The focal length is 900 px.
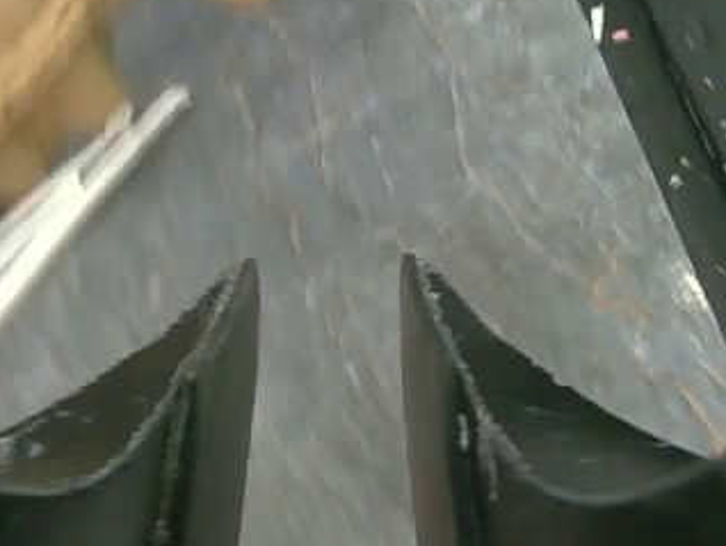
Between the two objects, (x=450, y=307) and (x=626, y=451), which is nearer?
(x=626, y=451)

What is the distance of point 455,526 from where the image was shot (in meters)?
0.088

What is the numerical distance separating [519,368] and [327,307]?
1.074 ft

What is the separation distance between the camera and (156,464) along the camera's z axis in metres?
0.075

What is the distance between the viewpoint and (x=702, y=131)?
1.219ft

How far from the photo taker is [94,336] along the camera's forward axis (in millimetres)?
481

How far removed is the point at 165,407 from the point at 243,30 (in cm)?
42.5

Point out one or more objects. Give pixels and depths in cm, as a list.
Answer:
- table (382, 99): 43.8 cm

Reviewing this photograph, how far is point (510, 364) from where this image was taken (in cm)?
10.3

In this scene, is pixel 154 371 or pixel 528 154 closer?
pixel 154 371

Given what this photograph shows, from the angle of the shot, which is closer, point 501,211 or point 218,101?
point 501,211

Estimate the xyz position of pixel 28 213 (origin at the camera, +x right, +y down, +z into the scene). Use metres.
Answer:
(-0.195, -0.035, 0.516)

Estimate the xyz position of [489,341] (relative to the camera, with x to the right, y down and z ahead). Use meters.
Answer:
(0.015, 0.008, 0.111)

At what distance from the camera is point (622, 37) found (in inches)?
15.55

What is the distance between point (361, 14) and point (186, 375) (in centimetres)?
38.5

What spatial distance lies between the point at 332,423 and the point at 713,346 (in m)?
0.165

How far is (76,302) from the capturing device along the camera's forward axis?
49.2 centimetres

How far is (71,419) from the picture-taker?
8.5 cm
